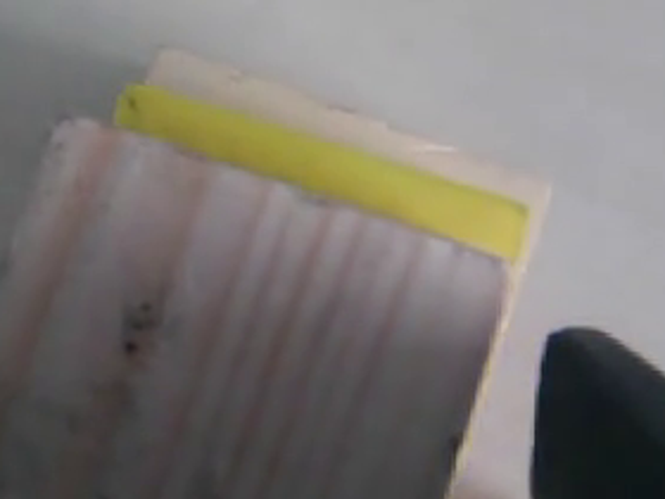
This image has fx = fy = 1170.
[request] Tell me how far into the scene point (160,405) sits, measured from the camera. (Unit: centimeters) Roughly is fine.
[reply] roughly 11 centimeters
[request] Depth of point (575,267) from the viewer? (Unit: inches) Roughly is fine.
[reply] roughly 12 inches
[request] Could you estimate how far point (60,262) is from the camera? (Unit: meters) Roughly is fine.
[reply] roughly 0.12 meters
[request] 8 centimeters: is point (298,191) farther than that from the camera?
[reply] yes
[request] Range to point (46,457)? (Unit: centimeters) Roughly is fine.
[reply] roughly 11 centimeters
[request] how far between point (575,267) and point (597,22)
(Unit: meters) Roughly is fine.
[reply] roughly 0.06 meters
